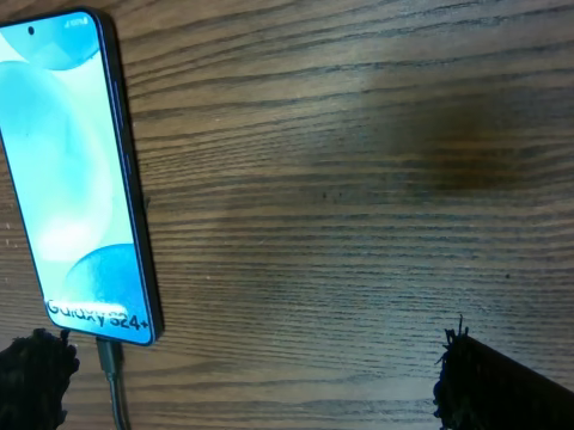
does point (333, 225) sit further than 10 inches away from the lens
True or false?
false
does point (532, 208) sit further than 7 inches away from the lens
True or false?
false
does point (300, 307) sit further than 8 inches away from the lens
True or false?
false
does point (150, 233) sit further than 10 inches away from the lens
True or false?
false
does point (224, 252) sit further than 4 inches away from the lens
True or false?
true
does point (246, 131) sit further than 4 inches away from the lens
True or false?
true
